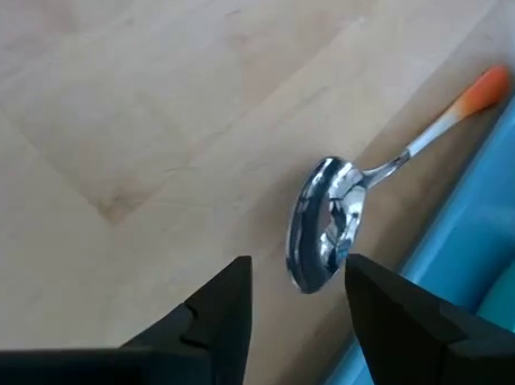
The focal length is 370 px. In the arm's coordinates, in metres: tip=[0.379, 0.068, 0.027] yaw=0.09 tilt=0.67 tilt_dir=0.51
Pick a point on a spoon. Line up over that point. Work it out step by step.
Spoon: at (320, 238)
Where the gripper would land: (295, 266)
Error right in the image ~ 0.012 m
Error up in the image ~ 0.007 m
Image right, in the arm's axes = (cos(yaw), sin(yaw)) = (cos(0.09), sin(0.09)) = (0.996, 0.090)
Image up, in the arm's axes = (-sin(yaw), cos(yaw)) = (-0.090, 0.996)
Move = error right * image right + error up * image up = 0.012 * (0.996, 0.090) + 0.007 * (-0.090, 0.996) = (0.011, 0.008) m
Goal = tip + move = (0.379, 0.068) + (0.011, 0.008) = (0.390, 0.076) m
Length of the move = sqrt(0.011**2 + 0.008**2) = 0.014 m
Lined up to begin with (within 0.02 m)? 0.014 < 0.02, so yes
